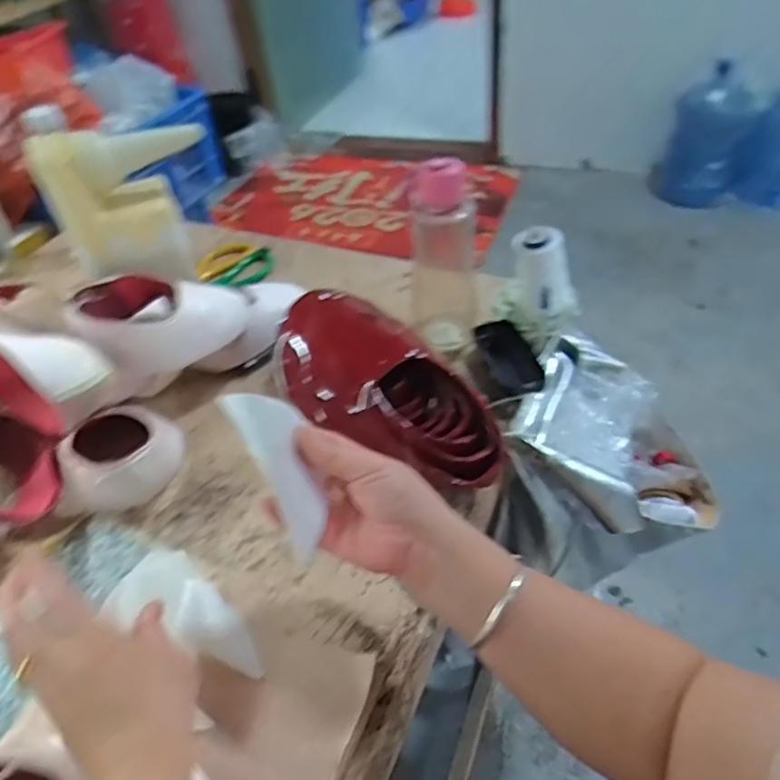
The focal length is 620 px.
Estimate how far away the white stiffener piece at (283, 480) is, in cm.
41.2
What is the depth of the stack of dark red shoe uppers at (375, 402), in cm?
59.7
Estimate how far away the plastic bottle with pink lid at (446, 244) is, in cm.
67.0
